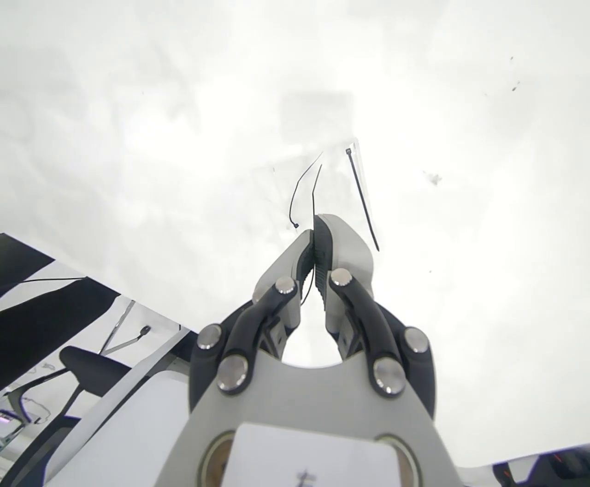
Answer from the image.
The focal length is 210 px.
- camera to the point at column 426, row 13 distance pls
(Unit: mm)
- 145 millimeters
- what's the real distance the point at column 384, row 219 to the point at column 426, row 13
(Unit: mm)
- 160 millimeters
- What distance separates the point at column 408, row 313 from the point at column 494, row 309? (Unit: mm)
- 92 millimeters
- When you look at this photo, can you tell me which of the two, the point at column 463, row 87 or the point at column 384, row 219, is positioned farther away from the camera that took it?
- the point at column 384, row 219
